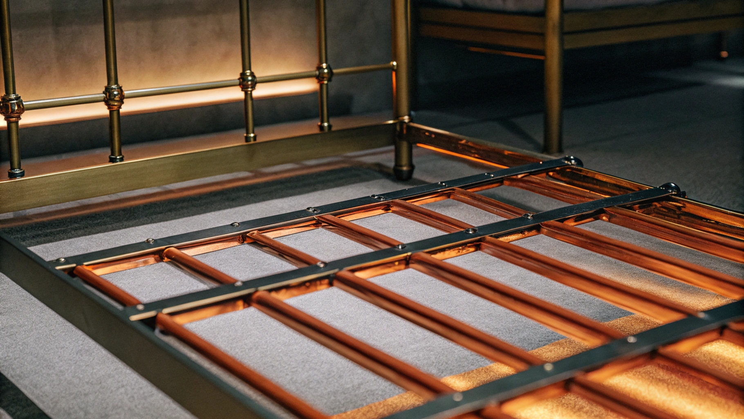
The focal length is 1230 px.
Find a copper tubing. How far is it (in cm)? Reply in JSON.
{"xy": [518, 302], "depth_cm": 219.9}
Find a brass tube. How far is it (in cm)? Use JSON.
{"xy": [196, 86], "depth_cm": 316.4}
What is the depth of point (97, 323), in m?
2.147
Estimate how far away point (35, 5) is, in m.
3.606
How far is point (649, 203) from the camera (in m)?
2.658
